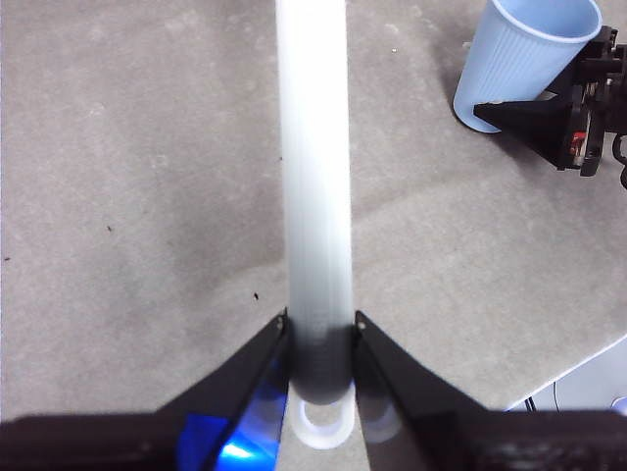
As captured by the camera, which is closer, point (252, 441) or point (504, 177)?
point (252, 441)

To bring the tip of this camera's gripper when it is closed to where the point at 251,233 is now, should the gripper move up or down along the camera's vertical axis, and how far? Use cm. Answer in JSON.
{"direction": "up", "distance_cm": 2.9}

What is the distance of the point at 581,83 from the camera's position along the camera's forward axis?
334 mm

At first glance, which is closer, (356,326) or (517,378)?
(356,326)

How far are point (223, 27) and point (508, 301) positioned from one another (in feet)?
1.172

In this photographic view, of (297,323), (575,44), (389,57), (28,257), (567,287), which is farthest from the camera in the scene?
(389,57)

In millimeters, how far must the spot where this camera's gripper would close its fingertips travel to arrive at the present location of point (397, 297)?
223

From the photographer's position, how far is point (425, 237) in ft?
1.207

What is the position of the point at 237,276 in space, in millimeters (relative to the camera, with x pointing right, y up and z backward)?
(-63, -31, -339)

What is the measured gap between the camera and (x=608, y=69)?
12.65 inches

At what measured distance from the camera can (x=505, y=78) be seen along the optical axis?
341 mm

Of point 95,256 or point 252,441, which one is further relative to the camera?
point 95,256

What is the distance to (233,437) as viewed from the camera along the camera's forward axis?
77 mm

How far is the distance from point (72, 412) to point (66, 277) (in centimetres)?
9.5

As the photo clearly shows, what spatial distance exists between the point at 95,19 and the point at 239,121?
0.174 metres

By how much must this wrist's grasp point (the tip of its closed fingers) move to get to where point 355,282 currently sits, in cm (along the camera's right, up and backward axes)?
(2.7, -0.9, -21.5)

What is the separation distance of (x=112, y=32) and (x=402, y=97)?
0.276 meters

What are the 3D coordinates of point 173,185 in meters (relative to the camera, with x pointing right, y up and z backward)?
(-0.119, 0.041, -0.362)

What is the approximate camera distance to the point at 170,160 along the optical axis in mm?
371

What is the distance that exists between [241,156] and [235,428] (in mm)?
322

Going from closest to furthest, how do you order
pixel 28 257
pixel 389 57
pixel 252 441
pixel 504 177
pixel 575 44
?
1. pixel 252 441
2. pixel 575 44
3. pixel 28 257
4. pixel 504 177
5. pixel 389 57

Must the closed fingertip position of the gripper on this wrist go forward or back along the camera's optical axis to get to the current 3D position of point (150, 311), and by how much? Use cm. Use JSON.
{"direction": "forward", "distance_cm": 19.0}

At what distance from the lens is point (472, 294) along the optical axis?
1.161ft

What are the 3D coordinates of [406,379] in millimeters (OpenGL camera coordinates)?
(17, -29, -90)

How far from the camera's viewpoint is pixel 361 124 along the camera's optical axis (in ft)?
1.329

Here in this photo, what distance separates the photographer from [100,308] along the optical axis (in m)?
0.320

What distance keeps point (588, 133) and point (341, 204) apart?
29.0 centimetres
